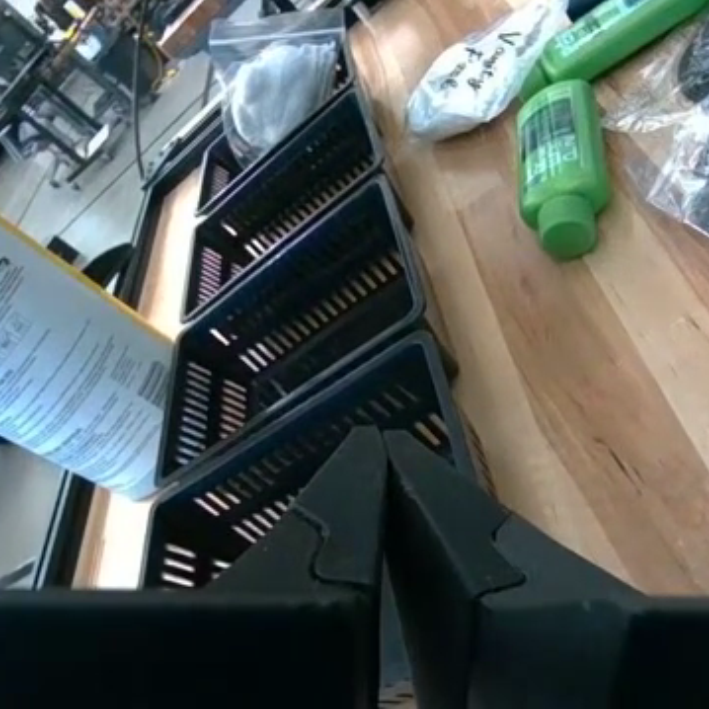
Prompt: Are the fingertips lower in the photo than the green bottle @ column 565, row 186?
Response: yes

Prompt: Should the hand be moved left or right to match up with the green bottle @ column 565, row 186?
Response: right

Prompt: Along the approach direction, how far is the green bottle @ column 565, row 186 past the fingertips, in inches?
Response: 7.2

